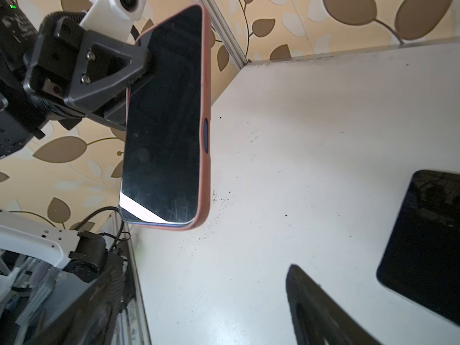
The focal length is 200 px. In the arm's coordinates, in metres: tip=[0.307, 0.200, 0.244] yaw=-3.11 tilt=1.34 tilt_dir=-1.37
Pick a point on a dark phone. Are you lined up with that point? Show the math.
Dark phone: pixel (426, 268)
Where the gripper would land, going straight down: (322, 341)
Offset right in the image: about 0.124 m
Offset up in the image: about 0.042 m
Image right, in the arm's axes = (cos(yaw), sin(yaw)) = (cos(-3.11), sin(-3.11)) = (-1.000, -0.032)
Image up, in the arm's axes = (-sin(yaw), cos(yaw)) = (0.032, -1.000)
Move = offset right * image right + offset up * image up = 0.124 * (-1.000, -0.032) + 0.042 * (0.032, -1.000) = (-0.123, -0.046) m
Target = tip + move = (0.307, 0.200) + (-0.123, -0.046) = (0.184, 0.154) m
Distance to move = sqrt((-0.123)^2 + (-0.046)^2) = 0.131 m
Lined up (within 0.02 m)? 0.131 >= 0.02, so no
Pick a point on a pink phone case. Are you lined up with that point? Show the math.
Pink phone case: pixel (203, 210)
Where the gripper would land, going straight down: (322, 341)
Offset right in the image: about 0.006 m, after correcting for the viewing angle (in raw pixels, the point is left of the landing spot)
Offset up in the image: about 0.030 m
Image right, in the arm's axes = (cos(yaw), sin(yaw)) = (cos(-3.11), sin(-3.11)) = (-1.000, -0.032)
Image up, in the arm's axes = (-sin(yaw), cos(yaw)) = (0.032, -1.000)
Move = offset right * image right + offset up * image up = 0.006 * (-1.000, -0.032) + 0.030 * (0.032, -1.000) = (-0.005, -0.030) m
Target = tip + move = (0.307, 0.200) + (-0.005, -0.030) = (0.302, 0.170) m
Distance to move = sqrt((-0.005)^2 + (-0.030)^2) = 0.030 m
Lined up (within 0.02 m)? 0.030 >= 0.02, so no
